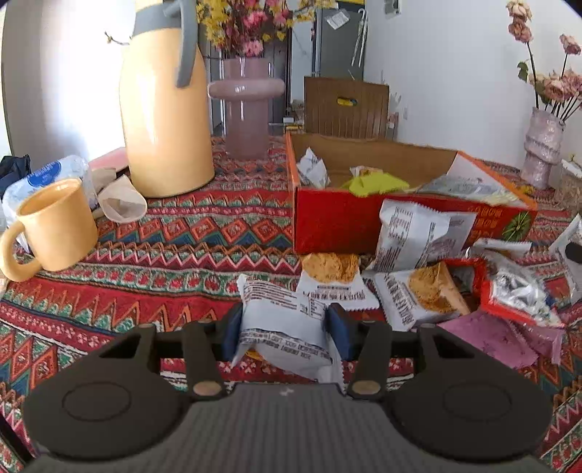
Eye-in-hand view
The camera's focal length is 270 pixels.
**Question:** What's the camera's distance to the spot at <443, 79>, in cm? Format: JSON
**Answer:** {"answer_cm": 116.8}

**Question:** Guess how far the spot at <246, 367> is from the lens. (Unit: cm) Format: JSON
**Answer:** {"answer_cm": 16.2}

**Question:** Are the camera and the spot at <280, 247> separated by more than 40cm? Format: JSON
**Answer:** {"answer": false}

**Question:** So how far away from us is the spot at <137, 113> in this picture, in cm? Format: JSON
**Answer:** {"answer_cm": 29.3}

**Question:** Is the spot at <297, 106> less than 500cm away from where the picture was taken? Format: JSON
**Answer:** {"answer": true}

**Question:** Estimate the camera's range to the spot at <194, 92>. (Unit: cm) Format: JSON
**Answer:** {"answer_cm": 31.1}

